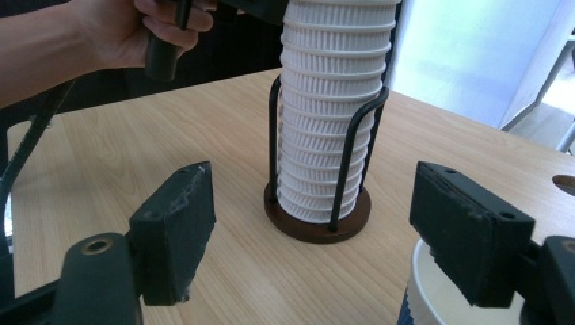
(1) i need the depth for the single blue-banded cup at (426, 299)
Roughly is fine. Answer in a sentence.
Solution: The single blue-banded cup at (426, 299) appears at a camera distance of 12 centimetres.
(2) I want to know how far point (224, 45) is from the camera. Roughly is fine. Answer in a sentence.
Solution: Point (224, 45) appears at a camera distance of 135 centimetres.
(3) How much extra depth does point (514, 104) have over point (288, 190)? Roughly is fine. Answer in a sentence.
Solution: The difference in camera distance, point (514, 104) minus point (288, 190), is 132 centimetres.
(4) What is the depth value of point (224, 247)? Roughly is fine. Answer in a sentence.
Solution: The depth of point (224, 247) is 26 centimetres.
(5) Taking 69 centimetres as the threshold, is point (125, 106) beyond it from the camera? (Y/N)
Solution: N
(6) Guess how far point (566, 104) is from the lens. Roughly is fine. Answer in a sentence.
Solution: The picture puts point (566, 104) at a depth of 193 centimetres.
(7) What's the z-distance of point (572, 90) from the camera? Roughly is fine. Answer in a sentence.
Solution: From where the picture was taken, point (572, 90) is about 197 centimetres away.
